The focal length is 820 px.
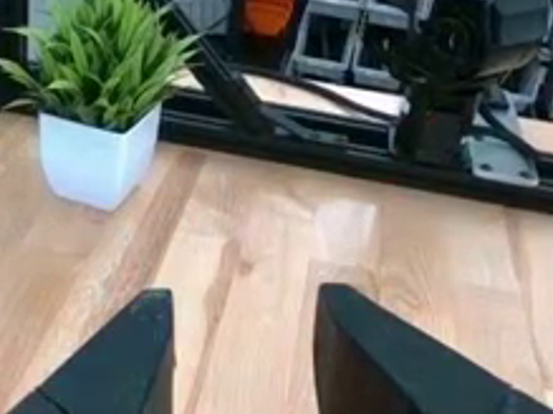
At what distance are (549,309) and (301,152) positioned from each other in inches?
8.50

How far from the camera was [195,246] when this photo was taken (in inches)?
21.72

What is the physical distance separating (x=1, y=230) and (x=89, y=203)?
0.068m

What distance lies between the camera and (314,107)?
2.478ft

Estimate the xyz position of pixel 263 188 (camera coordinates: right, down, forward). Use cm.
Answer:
(-1.2, -1.5, 63.2)

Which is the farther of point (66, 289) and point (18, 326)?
point (66, 289)

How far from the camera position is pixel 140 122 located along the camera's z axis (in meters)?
0.544

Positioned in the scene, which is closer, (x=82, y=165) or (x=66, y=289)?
(x=66, y=289)

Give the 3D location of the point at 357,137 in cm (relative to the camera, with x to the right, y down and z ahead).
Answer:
(6.4, -5.8, 70.1)

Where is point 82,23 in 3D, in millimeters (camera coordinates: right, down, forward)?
(-124, -116, 505)

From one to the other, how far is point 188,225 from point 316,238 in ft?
0.297

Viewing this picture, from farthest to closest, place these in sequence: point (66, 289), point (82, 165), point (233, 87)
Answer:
point (233, 87) > point (82, 165) > point (66, 289)

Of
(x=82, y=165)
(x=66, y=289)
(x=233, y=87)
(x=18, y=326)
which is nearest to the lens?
(x=18, y=326)

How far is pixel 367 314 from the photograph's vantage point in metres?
0.099

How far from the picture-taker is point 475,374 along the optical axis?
8.3cm

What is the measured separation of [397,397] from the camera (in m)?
0.079

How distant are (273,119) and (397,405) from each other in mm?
593

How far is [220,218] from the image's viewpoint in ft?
1.928

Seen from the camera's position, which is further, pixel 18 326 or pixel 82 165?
pixel 82 165

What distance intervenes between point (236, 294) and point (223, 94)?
19.4 cm

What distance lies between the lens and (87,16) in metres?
0.507

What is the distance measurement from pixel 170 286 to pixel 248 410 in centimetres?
10.7

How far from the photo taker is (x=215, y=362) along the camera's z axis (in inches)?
18.09
